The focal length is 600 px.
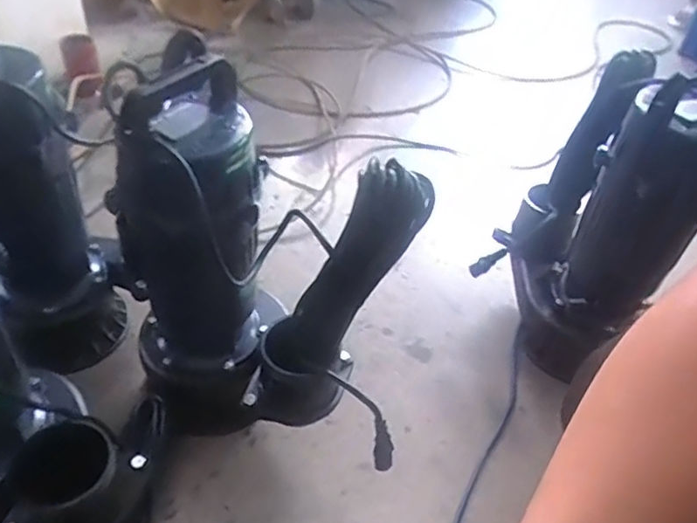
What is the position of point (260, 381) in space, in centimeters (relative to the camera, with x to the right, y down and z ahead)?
(-10.7, 14.5, 72.9)

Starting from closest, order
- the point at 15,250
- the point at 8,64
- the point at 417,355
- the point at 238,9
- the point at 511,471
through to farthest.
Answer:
1. the point at 8,64
2. the point at 15,250
3. the point at 511,471
4. the point at 417,355
5. the point at 238,9

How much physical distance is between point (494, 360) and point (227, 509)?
0.466 meters

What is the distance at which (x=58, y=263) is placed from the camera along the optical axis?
80.2cm

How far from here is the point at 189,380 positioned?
2.497ft

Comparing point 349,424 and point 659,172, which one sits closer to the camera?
point 659,172

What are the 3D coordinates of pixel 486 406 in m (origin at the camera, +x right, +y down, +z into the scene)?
(0.209, 0.220, 0.910)

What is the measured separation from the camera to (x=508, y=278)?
1095 mm

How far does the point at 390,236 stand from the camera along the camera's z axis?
2.023 ft

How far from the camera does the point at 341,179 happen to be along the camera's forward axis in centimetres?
131.3

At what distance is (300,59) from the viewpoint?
5.530 feet

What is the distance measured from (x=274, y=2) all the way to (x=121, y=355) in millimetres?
1489

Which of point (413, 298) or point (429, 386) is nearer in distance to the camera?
point (429, 386)

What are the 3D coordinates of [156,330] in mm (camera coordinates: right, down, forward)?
(-255, 92, 798)

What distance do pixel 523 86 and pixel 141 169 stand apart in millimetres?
1511

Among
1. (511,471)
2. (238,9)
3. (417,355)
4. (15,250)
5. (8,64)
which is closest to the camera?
(8,64)

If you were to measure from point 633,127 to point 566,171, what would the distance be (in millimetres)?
247

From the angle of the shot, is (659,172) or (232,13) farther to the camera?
(232,13)

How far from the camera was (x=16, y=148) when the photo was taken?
2.158 feet

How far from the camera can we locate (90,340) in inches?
35.16

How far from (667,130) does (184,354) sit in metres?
0.630

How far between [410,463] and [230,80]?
54.9 cm

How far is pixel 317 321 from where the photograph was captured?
0.725 metres
